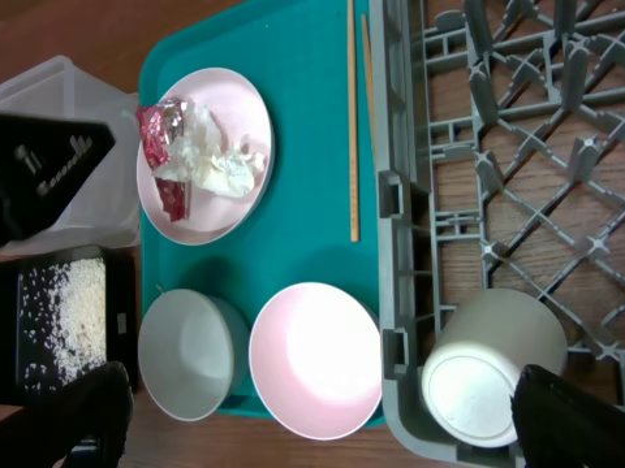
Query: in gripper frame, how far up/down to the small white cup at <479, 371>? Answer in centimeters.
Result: For the arm to point straight at the small white cup at <479, 371>, its up/down shift in the gripper frame is 7.8 centimeters down.
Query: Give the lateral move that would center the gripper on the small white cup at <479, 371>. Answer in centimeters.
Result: It's 7.8 centimeters to the right.
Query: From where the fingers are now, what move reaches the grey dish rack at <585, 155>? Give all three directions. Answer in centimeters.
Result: 13.9 centimeters to the right, 1.6 centimeters up and 14.8 centimeters forward, relative to the hand.
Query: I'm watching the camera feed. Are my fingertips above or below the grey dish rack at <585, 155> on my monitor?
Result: In the picture, the fingertips are below the grey dish rack at <585, 155>.
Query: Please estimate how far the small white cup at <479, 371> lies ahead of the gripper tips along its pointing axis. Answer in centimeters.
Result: Something like 9.0 centimeters.
